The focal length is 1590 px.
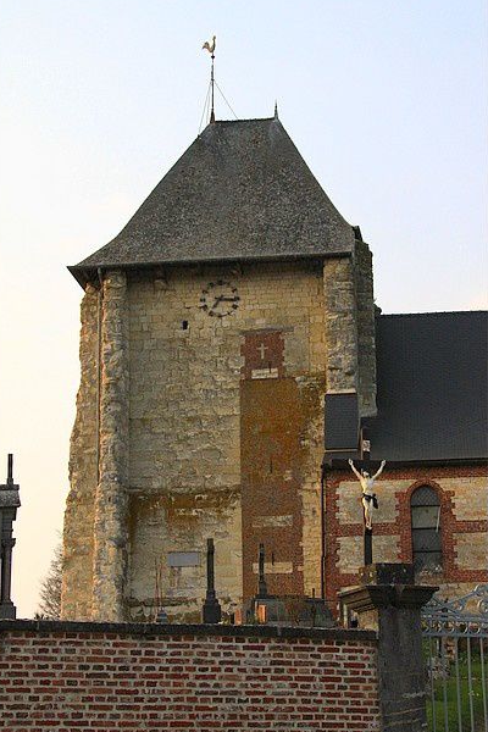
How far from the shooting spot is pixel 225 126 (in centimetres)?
3767

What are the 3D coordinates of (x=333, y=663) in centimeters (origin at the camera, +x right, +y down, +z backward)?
(86, 284, -1519)

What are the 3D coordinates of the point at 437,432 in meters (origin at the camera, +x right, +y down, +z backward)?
(3.94, 1.36, -32.42)

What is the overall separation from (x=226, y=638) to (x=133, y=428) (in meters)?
18.8

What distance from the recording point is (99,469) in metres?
33.4

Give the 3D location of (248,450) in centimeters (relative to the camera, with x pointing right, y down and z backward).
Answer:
(9, 177, -3329)

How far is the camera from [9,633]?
15.0 m

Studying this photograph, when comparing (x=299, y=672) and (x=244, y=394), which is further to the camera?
(x=244, y=394)

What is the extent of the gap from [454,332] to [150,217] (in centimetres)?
729

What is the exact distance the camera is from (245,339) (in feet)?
111

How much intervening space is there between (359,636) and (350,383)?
17799mm

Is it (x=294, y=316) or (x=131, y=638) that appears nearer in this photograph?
(x=131, y=638)

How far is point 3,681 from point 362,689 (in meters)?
3.40

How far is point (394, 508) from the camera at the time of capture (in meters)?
31.4

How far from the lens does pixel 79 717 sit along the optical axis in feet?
48.7

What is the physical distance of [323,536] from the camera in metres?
31.4

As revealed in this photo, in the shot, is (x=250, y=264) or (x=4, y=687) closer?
(x=4, y=687)

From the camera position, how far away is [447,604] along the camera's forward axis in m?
15.6

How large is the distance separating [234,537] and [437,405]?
5.08 meters

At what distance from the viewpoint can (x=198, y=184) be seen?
36.5 metres

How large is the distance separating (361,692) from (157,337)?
19.7m
